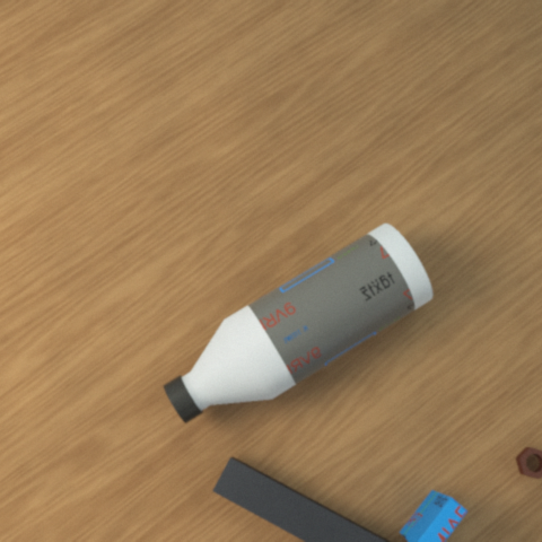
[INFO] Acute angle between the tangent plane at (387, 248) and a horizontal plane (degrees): 20
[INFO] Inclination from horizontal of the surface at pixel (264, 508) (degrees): 0
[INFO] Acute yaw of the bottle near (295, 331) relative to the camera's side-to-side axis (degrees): 31
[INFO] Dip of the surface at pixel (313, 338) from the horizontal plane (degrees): 27
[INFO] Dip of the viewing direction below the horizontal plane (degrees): 77
